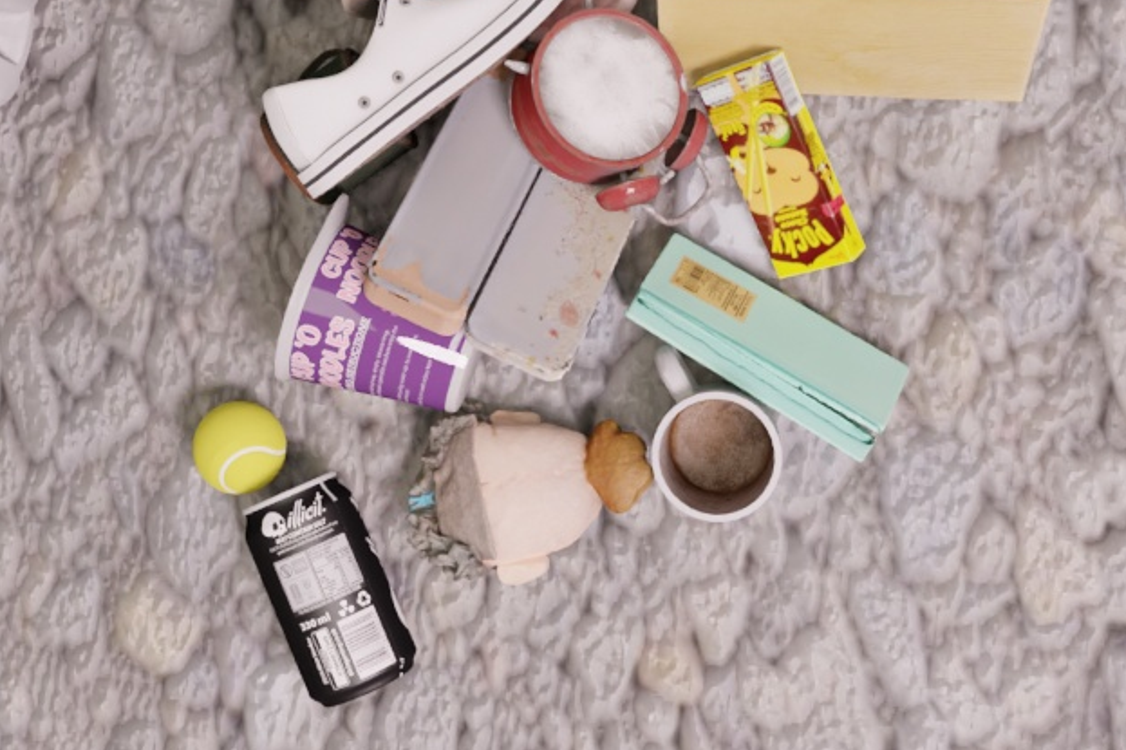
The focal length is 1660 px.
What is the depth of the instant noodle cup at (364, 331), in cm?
113.4
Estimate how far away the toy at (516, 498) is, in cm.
113.9
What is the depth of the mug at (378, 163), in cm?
117.1
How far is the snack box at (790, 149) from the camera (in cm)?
111.7
